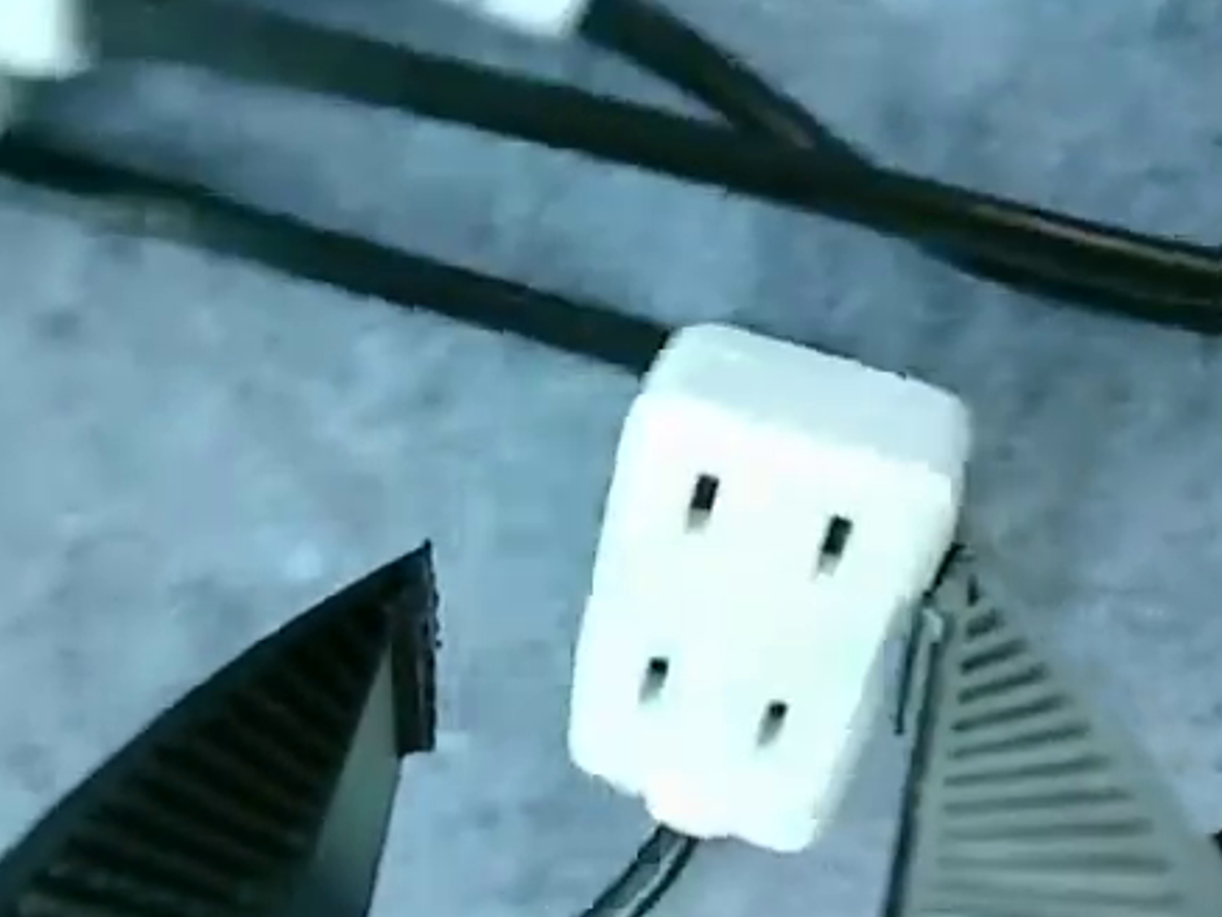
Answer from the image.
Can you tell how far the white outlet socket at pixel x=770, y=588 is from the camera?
0.115 metres

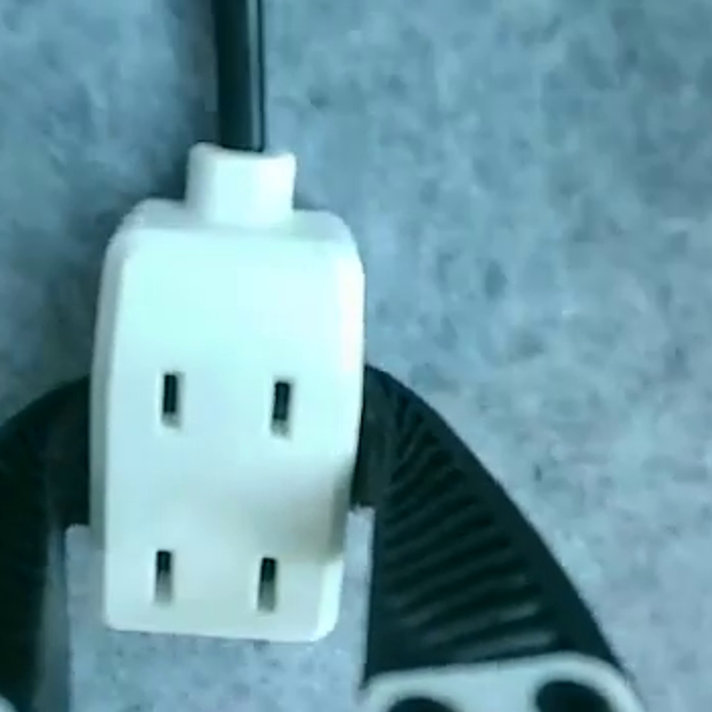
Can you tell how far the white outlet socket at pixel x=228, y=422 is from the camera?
0.101 metres

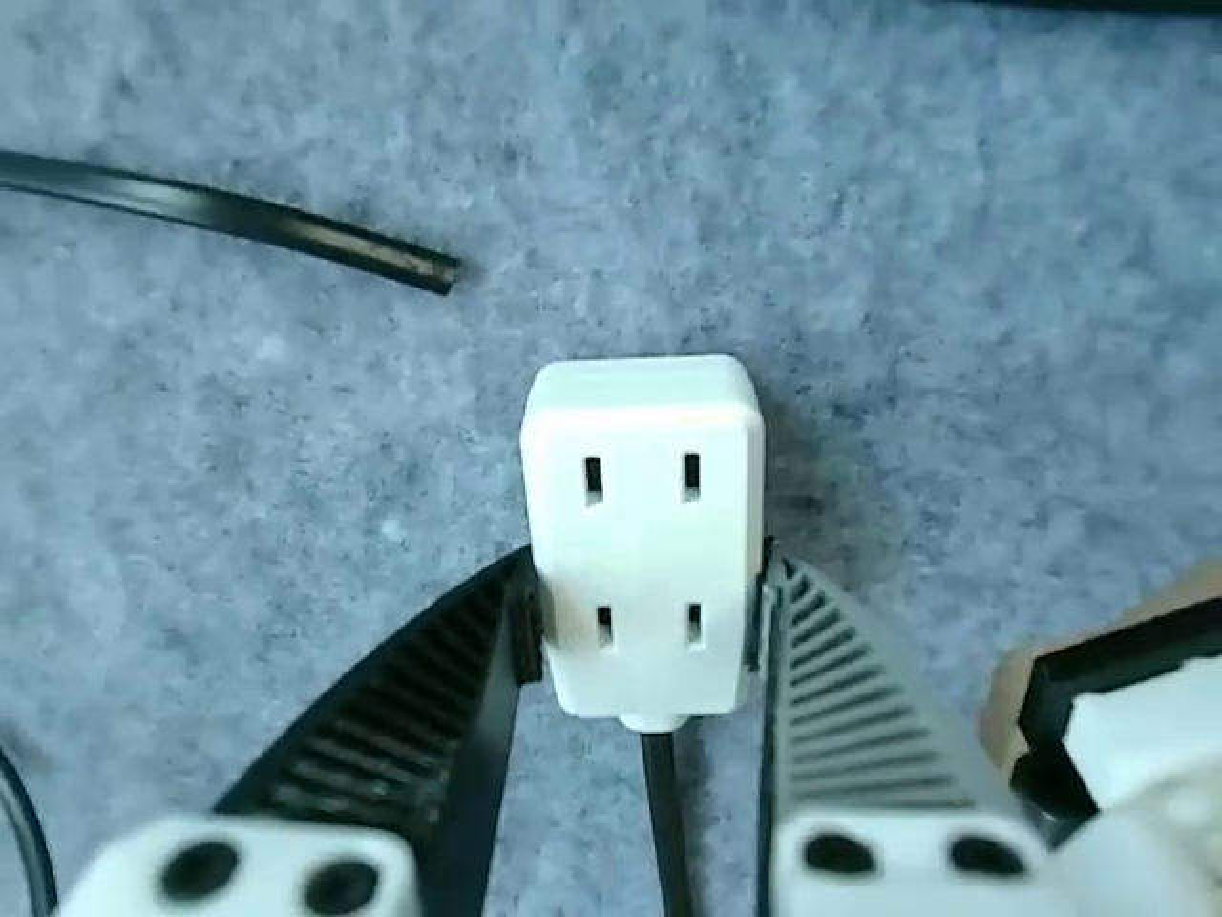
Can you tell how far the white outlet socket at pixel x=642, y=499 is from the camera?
0.106 metres

